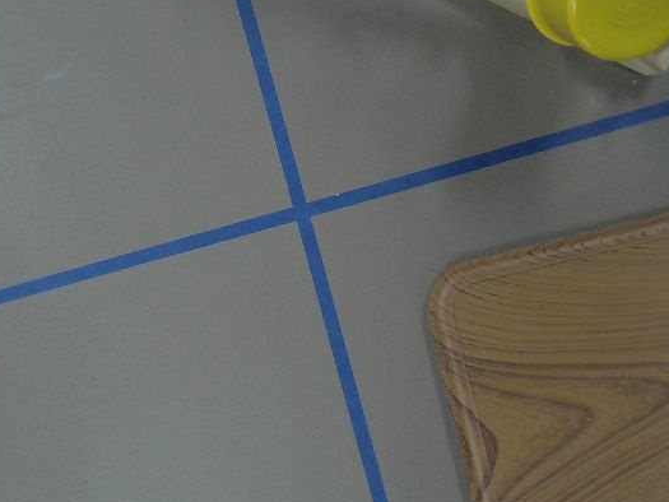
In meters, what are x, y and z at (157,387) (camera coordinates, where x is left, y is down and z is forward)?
(0.124, 0.096, 0.409)

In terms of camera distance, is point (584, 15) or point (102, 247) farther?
point (102, 247)

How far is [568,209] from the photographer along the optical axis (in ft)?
1.34

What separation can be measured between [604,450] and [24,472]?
1.299 feet

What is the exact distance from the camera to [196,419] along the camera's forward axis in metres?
0.41

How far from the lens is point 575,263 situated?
1.286 feet

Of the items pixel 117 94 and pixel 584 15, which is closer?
pixel 584 15

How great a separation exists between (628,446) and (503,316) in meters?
0.12

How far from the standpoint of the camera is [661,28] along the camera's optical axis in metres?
0.31

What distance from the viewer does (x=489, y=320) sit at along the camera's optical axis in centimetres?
39.2

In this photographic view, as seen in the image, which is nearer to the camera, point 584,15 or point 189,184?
point 584,15

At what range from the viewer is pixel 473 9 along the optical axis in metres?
0.41

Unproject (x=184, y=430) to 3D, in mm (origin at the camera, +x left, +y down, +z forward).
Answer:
(105, 125, 408)

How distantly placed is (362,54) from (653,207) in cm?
22.2

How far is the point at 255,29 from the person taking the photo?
41.1 centimetres

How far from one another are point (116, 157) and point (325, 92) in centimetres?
15.3

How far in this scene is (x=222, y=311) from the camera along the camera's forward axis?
409 millimetres

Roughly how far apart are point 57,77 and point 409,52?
24.7 centimetres

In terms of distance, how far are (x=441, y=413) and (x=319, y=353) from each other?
0.09 meters

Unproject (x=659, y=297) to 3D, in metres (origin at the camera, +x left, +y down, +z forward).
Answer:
(-0.211, 0.030, 0.391)

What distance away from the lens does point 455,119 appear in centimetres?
40.9
